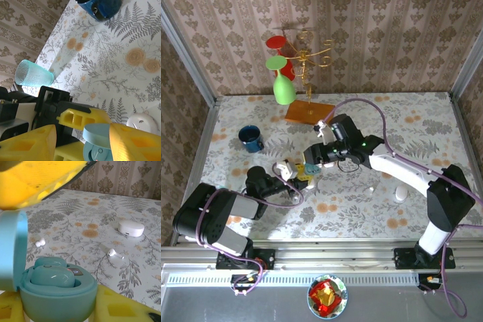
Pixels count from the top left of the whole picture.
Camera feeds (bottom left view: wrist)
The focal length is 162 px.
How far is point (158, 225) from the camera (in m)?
0.431
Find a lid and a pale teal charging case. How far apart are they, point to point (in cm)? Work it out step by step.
Lid: pixel (9, 251), depth ≈ 6.1 cm
Pale teal charging case: pixel (60, 301), depth ≈ 6.3 cm
Offset in the image plane ≈ 2.8 cm
Depth offset = 6.3 - 6.1 = 0.2 cm
Total distance = sqrt(offset in the image plane^2 + depth offset^2) = sqrt(2.8^2 + 0.2^2) = 2.8 cm
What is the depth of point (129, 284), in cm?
26.4
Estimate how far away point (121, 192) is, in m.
0.703
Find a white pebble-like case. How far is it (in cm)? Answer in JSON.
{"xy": [130, 228], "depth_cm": 37.7}
